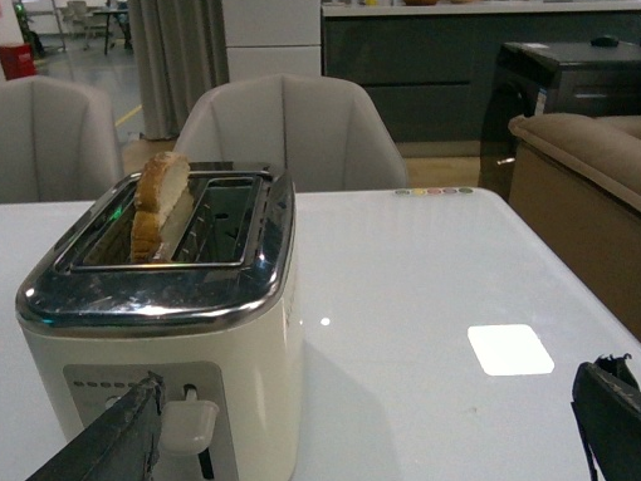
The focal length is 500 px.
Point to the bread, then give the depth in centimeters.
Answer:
(160,200), 32.6 cm
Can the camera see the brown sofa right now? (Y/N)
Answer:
Y
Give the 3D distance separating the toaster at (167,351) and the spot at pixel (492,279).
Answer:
48.7 cm
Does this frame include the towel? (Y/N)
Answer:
N
